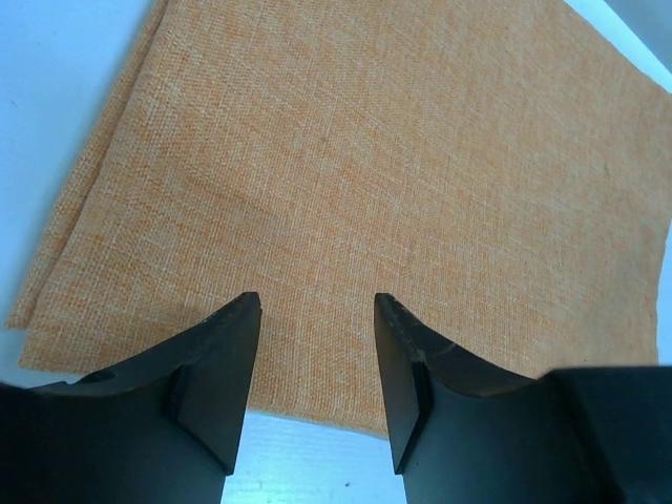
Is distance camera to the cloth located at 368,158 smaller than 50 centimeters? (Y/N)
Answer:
Y.
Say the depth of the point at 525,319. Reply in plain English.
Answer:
It's roughly 28 centimeters from the lens.
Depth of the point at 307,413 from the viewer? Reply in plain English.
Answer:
Looks like 19 centimeters.
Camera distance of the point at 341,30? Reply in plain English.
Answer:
Roughly 24 centimeters.
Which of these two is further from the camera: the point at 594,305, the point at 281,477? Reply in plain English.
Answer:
It would be the point at 594,305.
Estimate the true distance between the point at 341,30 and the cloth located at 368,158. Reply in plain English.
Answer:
Approximately 8 centimeters.
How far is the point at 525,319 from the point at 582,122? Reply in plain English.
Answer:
Around 19 centimeters, point to point.
